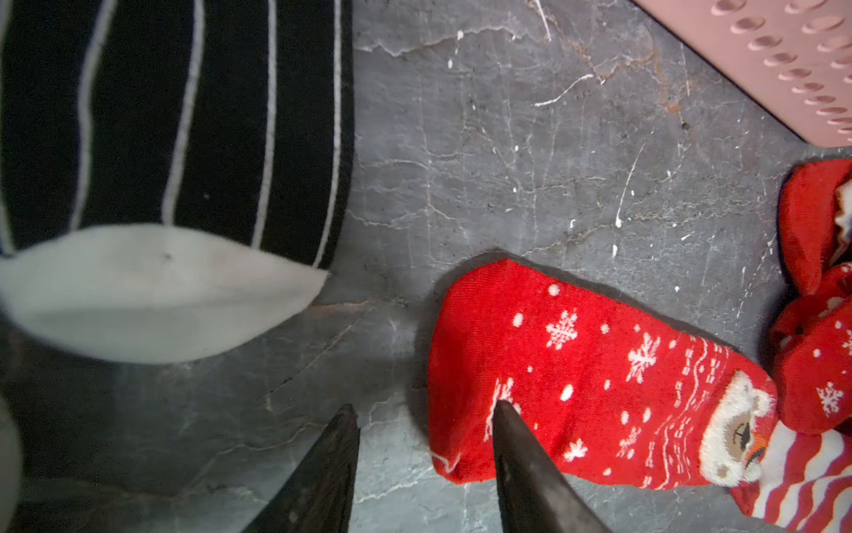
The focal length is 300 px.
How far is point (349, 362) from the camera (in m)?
0.10
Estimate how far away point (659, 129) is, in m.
0.14
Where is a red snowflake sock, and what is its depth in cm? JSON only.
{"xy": [643, 406], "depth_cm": 14.1}
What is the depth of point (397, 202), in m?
0.10
